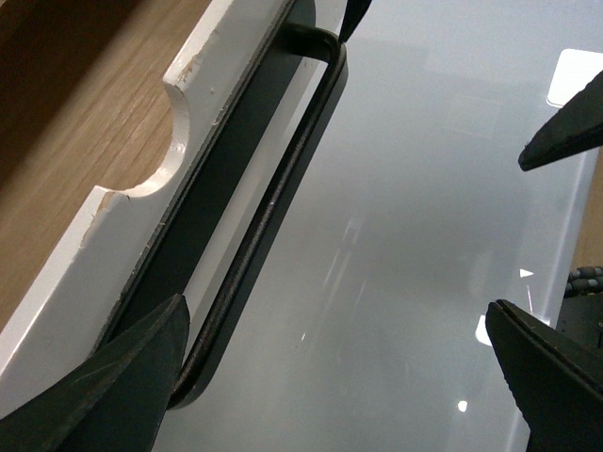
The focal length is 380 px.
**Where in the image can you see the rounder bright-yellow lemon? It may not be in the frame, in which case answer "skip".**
skip

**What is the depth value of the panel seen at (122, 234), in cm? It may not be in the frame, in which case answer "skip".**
The depth is 11.4 centimetres.

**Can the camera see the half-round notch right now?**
yes

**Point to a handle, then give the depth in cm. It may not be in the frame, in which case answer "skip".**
(273, 206), 13.1 centimetres

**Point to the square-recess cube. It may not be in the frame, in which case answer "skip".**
skip

